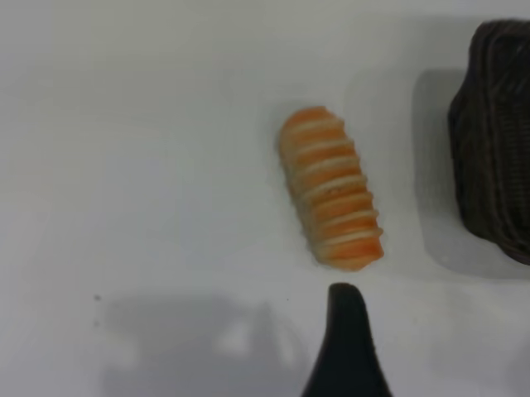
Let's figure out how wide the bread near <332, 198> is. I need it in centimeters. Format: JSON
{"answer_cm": 6.5}
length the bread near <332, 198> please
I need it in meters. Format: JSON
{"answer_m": 0.144}
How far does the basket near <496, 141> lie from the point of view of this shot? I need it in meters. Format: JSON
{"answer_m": 0.378}
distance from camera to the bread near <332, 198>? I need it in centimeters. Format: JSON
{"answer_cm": 41.0}
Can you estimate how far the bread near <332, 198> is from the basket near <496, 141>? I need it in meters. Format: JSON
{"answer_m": 0.128}
